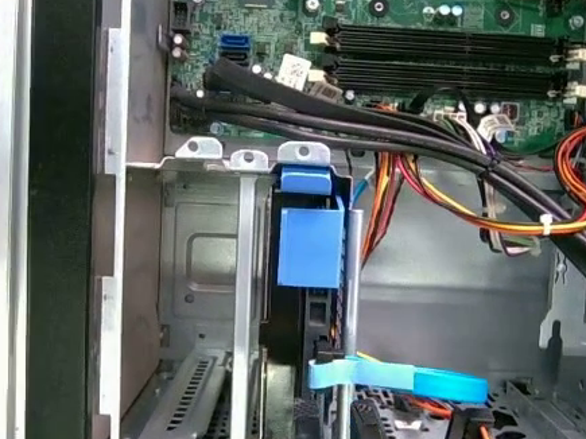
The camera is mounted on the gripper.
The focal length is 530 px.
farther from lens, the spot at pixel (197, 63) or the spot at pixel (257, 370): spot at pixel (197, 63)
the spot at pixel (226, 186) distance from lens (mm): 330
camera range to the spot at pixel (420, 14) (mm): 308
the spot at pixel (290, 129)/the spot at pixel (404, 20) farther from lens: spot at pixel (404, 20)
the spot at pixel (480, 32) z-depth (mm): 308
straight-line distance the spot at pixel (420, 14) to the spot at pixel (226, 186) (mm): 155
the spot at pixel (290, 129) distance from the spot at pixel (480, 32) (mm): 146
